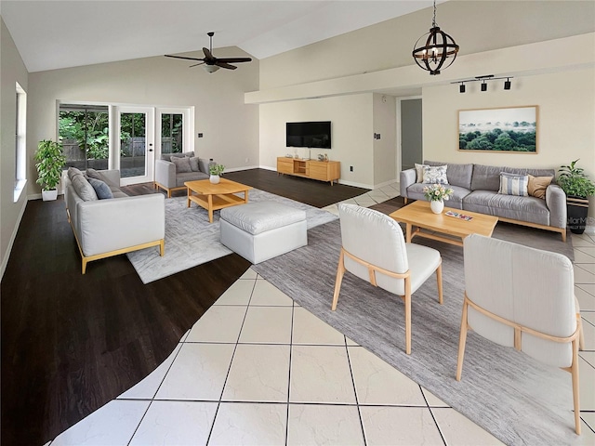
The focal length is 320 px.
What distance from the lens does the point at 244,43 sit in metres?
9.13

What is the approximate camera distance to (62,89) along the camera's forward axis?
21.3 feet

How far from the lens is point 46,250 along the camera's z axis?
3.80 meters

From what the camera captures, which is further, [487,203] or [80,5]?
[487,203]

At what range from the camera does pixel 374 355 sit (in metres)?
2.04

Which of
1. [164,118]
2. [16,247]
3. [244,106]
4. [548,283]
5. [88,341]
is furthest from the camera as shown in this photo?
[244,106]

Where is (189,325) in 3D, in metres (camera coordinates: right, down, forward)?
(-0.81, 0.77, 2.36)

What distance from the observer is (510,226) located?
4777 mm

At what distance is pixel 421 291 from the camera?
9.24ft

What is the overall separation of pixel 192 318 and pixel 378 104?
6.67 m

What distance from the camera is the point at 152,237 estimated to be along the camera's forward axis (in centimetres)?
351

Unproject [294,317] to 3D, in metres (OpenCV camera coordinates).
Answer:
(-0.03, 0.73, 2.45)

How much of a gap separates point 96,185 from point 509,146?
6223 millimetres

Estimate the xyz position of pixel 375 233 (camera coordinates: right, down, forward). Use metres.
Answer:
(0.52, 0.07, 2.11)

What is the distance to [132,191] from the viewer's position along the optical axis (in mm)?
7125

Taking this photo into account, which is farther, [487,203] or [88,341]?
[487,203]

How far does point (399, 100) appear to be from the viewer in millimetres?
7934

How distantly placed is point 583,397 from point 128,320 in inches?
115

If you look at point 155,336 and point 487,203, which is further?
point 487,203

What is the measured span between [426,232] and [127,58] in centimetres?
691

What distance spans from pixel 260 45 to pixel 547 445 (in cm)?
1013

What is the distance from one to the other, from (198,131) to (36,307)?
7.46 metres

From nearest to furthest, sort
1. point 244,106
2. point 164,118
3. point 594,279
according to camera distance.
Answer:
point 594,279, point 164,118, point 244,106
